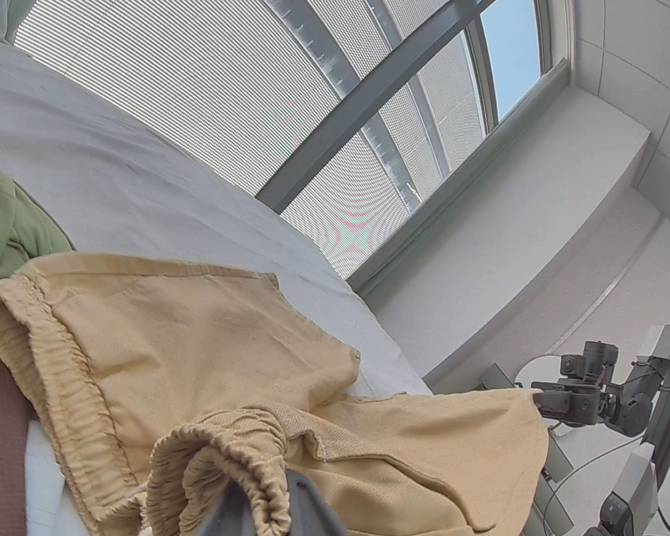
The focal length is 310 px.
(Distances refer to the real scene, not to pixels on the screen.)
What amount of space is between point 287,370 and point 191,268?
161 mm

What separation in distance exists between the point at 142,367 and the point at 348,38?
1.617 metres

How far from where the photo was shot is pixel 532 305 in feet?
8.048

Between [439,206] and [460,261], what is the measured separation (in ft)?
1.352

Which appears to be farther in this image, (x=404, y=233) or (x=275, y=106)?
(x=404, y=233)

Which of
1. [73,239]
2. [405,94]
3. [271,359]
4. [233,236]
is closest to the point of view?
[73,239]

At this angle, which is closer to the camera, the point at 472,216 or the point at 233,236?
the point at 233,236

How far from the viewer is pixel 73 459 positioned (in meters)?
0.086

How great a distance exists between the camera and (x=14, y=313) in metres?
0.092

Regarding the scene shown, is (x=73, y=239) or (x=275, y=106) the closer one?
(x=73, y=239)

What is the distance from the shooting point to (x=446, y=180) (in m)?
2.195

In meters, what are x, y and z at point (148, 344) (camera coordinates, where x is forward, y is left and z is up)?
(0.171, 0.121, -0.048)

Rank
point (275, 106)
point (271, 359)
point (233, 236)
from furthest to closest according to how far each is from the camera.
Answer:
point (275, 106), point (233, 236), point (271, 359)

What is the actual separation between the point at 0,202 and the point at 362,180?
179.6cm

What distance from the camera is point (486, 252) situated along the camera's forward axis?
6.928 ft

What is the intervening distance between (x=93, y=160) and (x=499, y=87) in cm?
262.3

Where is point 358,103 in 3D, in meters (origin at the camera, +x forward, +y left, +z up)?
(1.477, -0.138, 0.815)

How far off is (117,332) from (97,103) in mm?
810

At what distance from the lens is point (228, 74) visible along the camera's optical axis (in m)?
1.069

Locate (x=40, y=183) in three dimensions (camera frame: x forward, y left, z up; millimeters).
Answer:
(217, 286, 100)

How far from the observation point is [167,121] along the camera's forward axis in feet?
3.345

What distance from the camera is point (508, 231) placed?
6.834 feet

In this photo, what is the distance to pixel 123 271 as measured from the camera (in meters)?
0.217
